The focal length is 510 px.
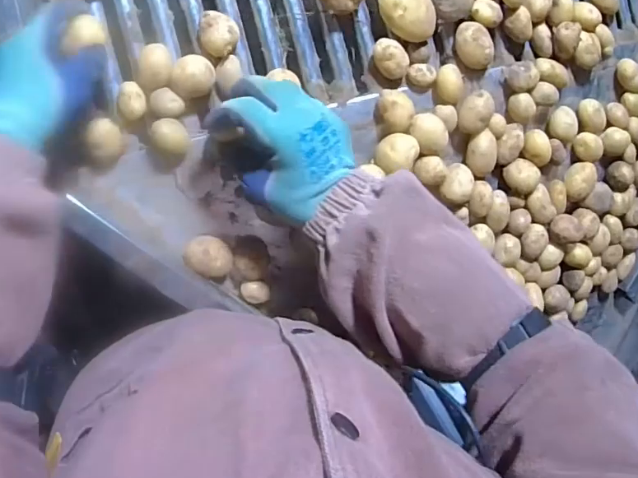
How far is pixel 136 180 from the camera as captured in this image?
45.1 centimetres

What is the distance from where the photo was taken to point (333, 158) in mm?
378

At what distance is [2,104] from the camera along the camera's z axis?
28.5 centimetres

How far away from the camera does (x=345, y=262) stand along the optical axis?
1.184ft

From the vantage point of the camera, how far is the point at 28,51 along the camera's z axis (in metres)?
0.30

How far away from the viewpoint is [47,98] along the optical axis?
301 millimetres

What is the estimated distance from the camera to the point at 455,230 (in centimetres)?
35.9

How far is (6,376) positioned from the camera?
11.17 inches

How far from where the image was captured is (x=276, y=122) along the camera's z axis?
0.36 metres
